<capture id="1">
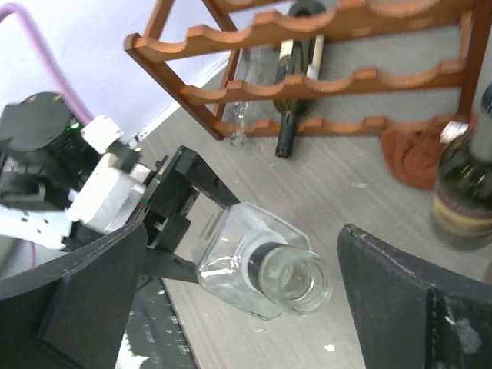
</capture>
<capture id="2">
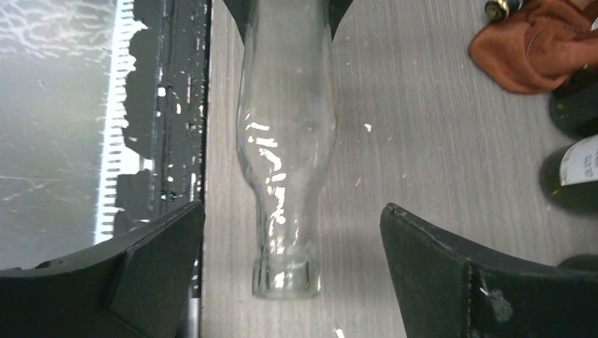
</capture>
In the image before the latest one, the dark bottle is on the right.
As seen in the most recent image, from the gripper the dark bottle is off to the right.
